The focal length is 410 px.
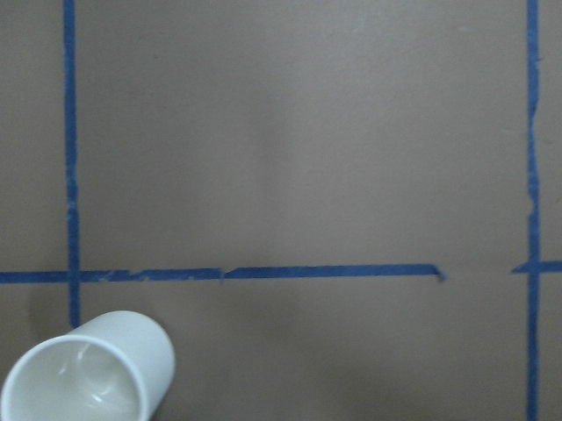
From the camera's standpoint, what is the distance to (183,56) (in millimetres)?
347

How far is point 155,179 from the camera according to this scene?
1.138 feet

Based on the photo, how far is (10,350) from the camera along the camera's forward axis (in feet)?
1.134

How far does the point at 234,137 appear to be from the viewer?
0.347 m

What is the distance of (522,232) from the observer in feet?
1.146

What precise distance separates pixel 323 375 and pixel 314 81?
0.830 feet

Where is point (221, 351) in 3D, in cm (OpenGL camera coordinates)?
(-5.2, -12.2, -34.8)

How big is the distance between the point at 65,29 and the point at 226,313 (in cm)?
28.0

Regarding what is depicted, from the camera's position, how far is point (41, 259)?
0.346m

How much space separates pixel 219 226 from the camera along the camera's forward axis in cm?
34.8

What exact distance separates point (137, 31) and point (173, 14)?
34mm

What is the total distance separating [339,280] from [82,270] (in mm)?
219

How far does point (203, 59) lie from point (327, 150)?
0.132 metres

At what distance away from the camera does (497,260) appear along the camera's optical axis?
349mm

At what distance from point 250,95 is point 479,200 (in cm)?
21.6

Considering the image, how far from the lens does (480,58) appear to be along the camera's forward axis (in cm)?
34.8

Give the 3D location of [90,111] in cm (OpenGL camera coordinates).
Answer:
(-16.4, 8.3, -34.6)

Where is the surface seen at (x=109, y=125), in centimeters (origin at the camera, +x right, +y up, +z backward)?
(-14.7, 7.1, -34.6)
